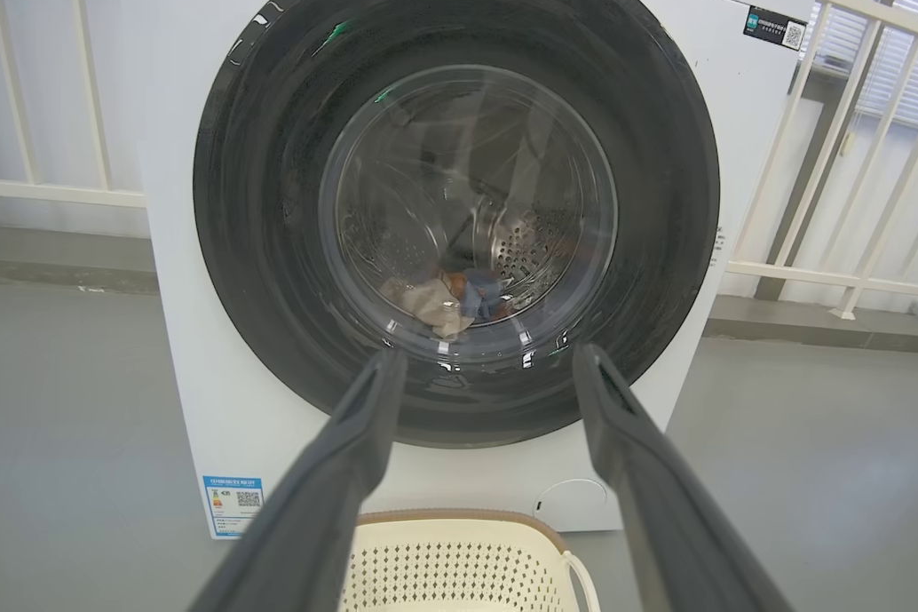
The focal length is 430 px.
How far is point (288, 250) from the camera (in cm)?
38.7
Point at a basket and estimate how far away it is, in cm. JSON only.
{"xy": [437, 560], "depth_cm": 49.0}
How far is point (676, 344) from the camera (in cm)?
49.7
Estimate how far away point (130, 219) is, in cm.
103.9
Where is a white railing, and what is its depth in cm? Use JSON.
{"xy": [859, 280], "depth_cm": 121.2}
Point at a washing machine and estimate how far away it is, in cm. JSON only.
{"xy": [453, 148], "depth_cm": 41.7}
